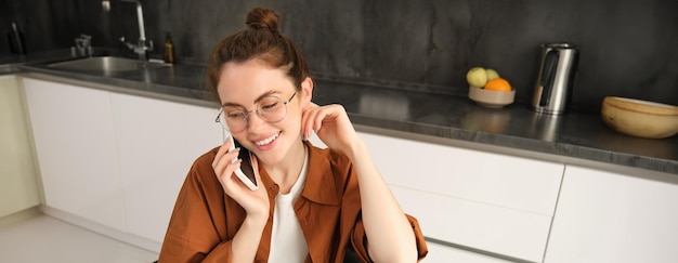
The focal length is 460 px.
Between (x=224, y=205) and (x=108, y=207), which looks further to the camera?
(x=108, y=207)

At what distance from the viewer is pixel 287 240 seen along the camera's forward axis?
106 centimetres

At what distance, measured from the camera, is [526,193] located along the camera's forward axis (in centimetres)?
144

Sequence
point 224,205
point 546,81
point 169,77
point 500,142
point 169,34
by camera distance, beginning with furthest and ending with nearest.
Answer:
point 169,34
point 169,77
point 546,81
point 500,142
point 224,205

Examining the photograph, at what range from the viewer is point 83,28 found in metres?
2.79

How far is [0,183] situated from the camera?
2264 millimetres

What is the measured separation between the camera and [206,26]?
2418 millimetres

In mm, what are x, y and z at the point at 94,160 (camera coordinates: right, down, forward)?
(-1161, 139, 2188)

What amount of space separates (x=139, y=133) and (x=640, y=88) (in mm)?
2034

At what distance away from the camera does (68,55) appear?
258 cm

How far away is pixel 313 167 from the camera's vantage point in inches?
42.1

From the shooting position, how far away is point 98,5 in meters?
2.70

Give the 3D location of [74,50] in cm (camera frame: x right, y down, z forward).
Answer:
(-153, -47, 266)

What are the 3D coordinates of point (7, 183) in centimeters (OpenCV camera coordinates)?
(-165, 26, 229)

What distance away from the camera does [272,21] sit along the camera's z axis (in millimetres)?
957

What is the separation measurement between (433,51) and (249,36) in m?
1.23

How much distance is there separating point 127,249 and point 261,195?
1.68 m

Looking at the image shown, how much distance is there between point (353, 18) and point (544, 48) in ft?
2.68

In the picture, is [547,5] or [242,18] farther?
[242,18]

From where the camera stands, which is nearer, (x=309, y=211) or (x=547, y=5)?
(x=309, y=211)

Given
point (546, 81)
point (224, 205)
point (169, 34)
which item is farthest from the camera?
point (169, 34)

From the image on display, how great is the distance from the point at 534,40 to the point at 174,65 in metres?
1.78

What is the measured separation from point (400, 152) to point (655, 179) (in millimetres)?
740
